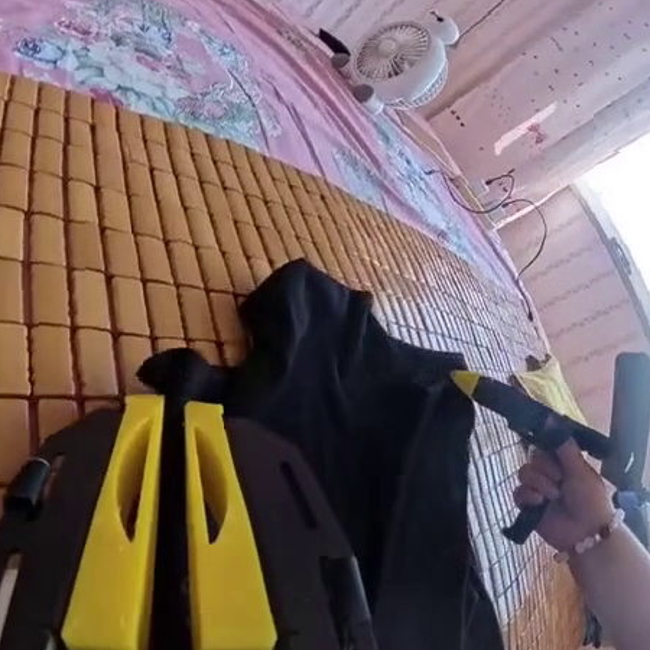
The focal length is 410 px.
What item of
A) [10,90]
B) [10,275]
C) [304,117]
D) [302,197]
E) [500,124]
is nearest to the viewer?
[10,275]

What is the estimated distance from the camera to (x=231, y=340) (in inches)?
9.82

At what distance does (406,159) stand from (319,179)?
1.581 feet

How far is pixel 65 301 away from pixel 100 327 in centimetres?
2.3

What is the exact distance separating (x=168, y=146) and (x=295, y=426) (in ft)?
0.814

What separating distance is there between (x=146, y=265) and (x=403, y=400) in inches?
8.97

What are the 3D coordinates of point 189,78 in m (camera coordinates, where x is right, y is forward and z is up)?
(-0.129, 0.408, 0.285)

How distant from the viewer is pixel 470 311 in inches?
26.34

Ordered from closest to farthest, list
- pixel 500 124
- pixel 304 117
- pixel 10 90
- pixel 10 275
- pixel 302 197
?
pixel 10 275, pixel 10 90, pixel 302 197, pixel 304 117, pixel 500 124

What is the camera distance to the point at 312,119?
22.92 inches

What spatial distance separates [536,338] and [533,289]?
73.3 centimetres

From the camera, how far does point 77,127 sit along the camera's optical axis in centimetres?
24.5

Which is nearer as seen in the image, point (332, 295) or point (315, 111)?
point (332, 295)

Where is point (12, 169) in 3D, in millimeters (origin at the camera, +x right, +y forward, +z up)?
(-174, 185, 103)

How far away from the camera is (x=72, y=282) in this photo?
0.602ft

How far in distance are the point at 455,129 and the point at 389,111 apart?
87.9cm

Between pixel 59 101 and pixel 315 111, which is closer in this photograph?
pixel 59 101

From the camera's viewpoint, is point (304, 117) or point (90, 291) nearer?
point (90, 291)

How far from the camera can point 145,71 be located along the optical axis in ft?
1.169

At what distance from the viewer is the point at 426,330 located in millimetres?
485

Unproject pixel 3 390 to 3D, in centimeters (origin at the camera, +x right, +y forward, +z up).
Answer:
(-13.2, 13.1, -2.4)

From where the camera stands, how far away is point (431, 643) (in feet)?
0.870

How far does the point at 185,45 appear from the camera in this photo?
45.7 cm
